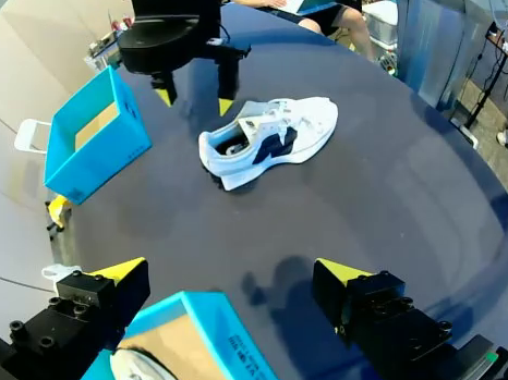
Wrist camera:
After mirroring the image top-to-bottom, is the blue box seen at (x=75, y=172) on the left or right side?
left

Pulling the blue box seen at (x=75, y=172) to centre it in the picture: is the trailing edge its left or right side?
left

